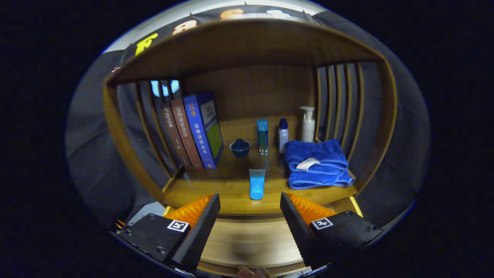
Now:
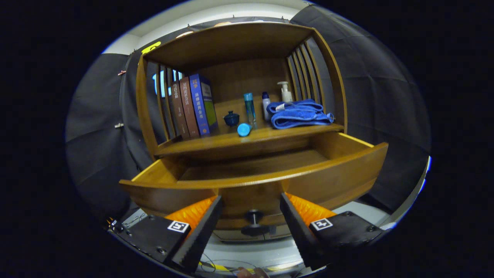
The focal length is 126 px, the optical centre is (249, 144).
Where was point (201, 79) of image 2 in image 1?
[200, 101]
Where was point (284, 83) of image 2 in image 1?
[309, 109]
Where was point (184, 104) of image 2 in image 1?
[182, 136]
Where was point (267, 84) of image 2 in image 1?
[286, 101]
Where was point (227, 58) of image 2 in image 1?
[236, 63]
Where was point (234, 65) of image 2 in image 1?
[246, 71]
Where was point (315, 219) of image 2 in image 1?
on the gripper
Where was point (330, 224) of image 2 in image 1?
on the gripper
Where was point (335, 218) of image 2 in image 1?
on the gripper
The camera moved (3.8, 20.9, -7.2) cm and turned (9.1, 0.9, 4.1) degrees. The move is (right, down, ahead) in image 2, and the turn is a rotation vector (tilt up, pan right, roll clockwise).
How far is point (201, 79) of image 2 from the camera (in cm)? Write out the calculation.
In image 1: (200, 101)
Lens distortion: too large to triangulate
Estimated depth ≈ 40.2 cm
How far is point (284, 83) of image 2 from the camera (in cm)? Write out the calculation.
In image 1: (309, 109)
Lens distortion: too large to triangulate
Estimated depth ≈ 46.5 cm
